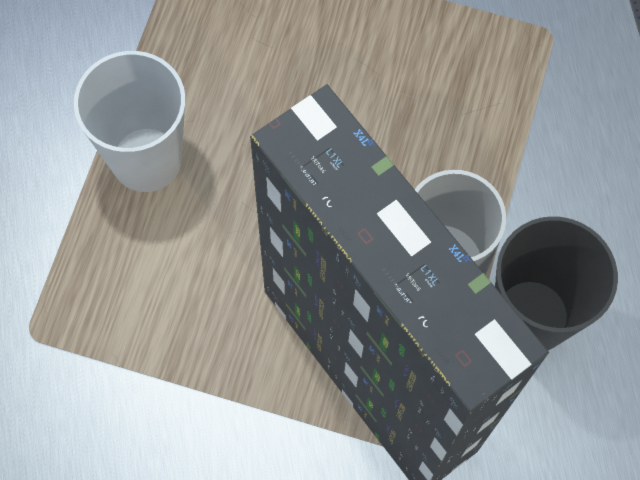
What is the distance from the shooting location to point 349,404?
0.979 metres

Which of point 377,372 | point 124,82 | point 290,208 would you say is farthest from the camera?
point 124,82

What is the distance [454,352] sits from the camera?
685 millimetres

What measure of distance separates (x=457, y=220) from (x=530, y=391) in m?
0.142

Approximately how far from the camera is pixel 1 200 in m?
1.032

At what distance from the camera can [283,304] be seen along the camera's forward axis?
96.7 cm

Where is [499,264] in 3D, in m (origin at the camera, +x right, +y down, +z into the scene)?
(0.125, 0.017, 0.905)

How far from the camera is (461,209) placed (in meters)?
0.983

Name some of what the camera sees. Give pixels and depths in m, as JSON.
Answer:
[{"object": "box", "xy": [384, 291], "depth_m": 0.695}]

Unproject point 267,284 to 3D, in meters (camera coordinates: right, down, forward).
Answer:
(-0.039, 0.033, 0.974)

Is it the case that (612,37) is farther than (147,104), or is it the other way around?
(612,37)

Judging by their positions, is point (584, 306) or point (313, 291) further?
point (584, 306)

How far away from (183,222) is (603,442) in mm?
364

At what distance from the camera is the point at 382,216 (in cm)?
71.0

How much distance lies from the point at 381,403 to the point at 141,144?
31.4cm

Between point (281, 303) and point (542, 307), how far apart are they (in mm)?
203

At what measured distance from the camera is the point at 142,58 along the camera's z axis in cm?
95.5

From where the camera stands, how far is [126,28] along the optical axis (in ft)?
3.555
